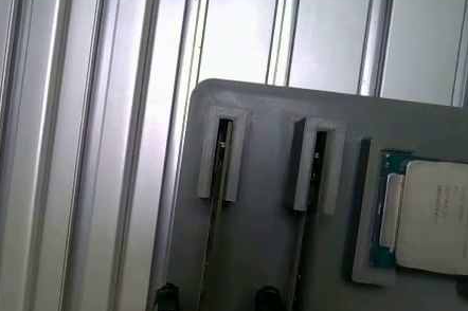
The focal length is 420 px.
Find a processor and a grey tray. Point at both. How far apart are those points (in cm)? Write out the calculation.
Processor: pixel (439, 217), depth: about 15.5 cm
Grey tray: pixel (257, 238), depth: about 17.3 cm
Gap across the image: about 6.6 cm
Depth gap = 17.3 - 15.5 = 1.8 cm
Straight-line distance = sqrt(gap across the image^2 + depth gap^2) = sqrt(6.6^2 + 1.8^2) = 6.8 cm
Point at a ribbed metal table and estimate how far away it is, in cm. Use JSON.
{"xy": [4, 185], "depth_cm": 19.4}
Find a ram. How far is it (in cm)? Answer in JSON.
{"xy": [211, 239], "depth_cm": 16.7}
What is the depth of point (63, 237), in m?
0.190
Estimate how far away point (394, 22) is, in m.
0.178
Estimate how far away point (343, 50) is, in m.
0.179
